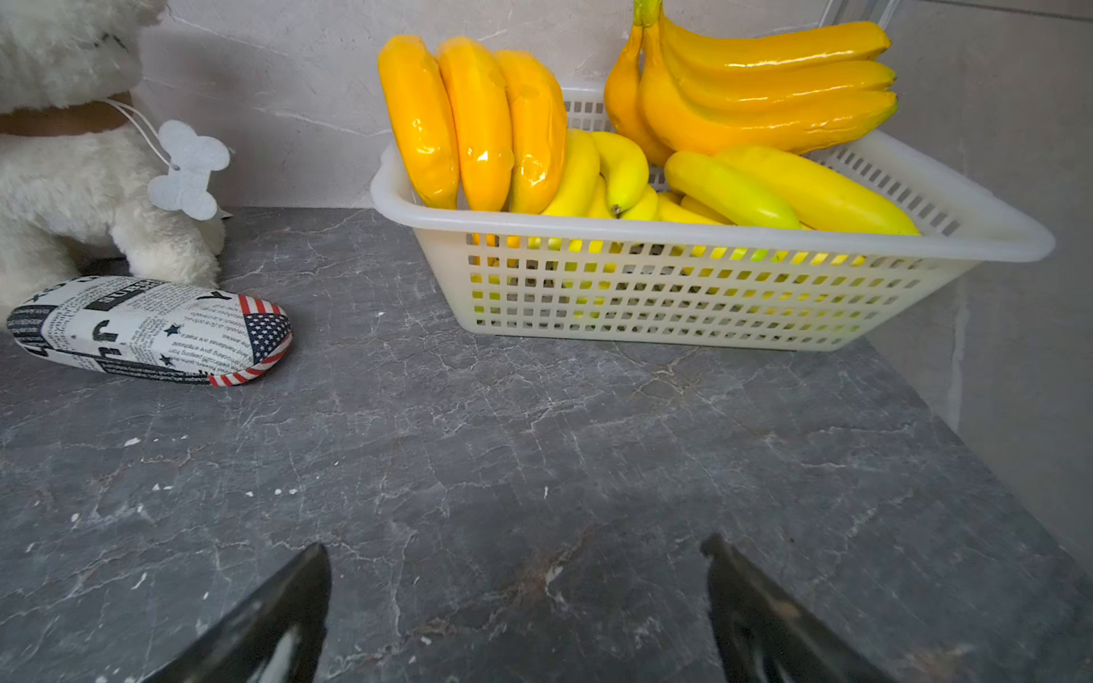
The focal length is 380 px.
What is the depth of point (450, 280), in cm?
22.0
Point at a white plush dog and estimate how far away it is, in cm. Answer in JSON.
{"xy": [77, 209], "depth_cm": 23.2}
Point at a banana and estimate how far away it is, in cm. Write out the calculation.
Position in the image: (419, 110)
Edge pixels: (393, 130), (452, 116)
Apparent size = sqrt((452 - 393)**2 + (130 - 116)**2) = 61 px
Physical size ~ 3.2 cm
Depth = focal length * physical size / apparent size = 380 * 3.2 / 61 = 19.9 cm
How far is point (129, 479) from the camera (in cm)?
19.3
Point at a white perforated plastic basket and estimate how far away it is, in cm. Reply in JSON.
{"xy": [537, 276], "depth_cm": 21.4}
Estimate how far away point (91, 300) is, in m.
0.224
